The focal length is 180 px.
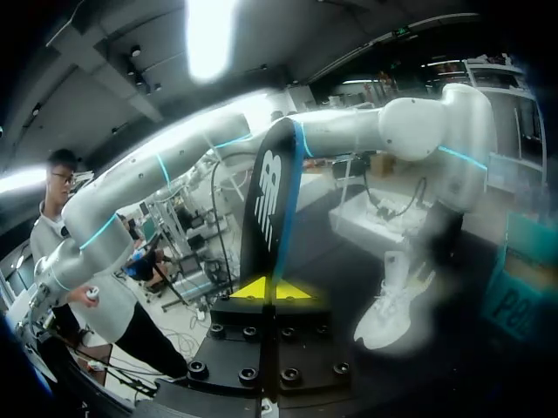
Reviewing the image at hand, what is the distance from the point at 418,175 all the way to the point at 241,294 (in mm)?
3535

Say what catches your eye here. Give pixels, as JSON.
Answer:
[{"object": "insole", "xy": [274, 199]}]

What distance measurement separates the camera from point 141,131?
3616 millimetres

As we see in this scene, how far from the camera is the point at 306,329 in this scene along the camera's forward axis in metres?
0.069

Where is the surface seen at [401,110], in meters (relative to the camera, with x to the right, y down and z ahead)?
(0.196, -0.155, 0.199)

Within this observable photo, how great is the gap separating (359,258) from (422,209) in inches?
12.62

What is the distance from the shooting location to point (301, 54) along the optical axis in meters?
3.281

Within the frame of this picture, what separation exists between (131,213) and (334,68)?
6617mm

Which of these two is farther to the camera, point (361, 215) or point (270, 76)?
point (270, 76)

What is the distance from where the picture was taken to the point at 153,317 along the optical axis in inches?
66.07

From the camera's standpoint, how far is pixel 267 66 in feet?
12.642

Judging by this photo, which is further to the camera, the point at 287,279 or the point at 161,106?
the point at 161,106

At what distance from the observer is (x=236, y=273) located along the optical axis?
2.022 metres

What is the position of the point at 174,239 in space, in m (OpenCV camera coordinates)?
(-1.138, 0.333, 1.903)

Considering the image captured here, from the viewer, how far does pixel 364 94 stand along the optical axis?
360.1cm

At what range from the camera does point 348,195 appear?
1.106 metres

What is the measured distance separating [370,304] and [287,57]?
5.287m

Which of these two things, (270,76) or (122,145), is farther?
(270,76)
